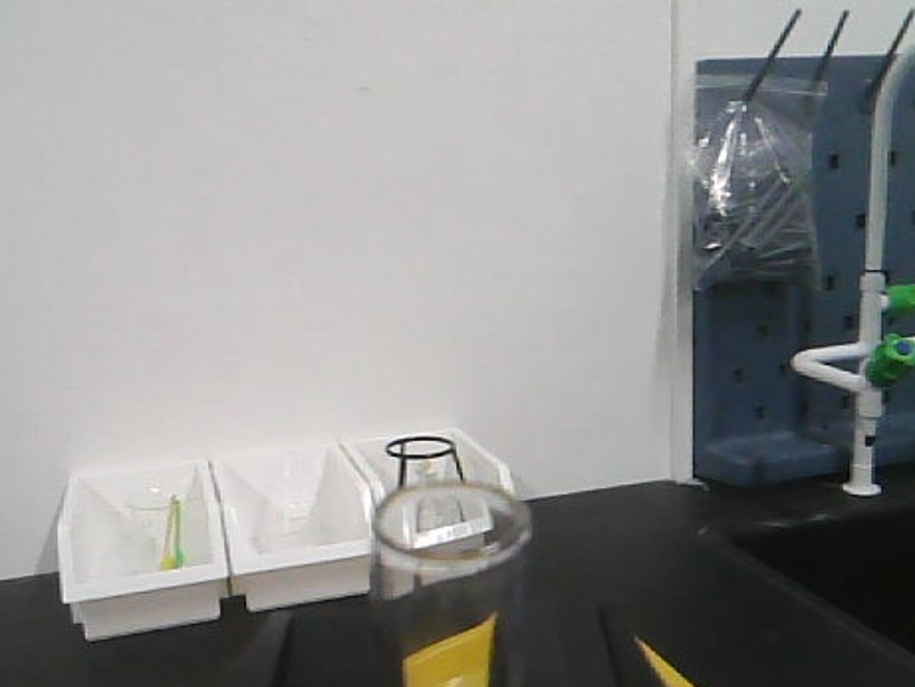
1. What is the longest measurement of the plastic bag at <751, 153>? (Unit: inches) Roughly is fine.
9 inches
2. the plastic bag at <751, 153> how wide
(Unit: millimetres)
150 millimetres
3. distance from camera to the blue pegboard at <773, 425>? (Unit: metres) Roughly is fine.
1.37 metres
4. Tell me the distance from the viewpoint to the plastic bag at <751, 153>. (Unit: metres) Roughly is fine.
1.22 metres
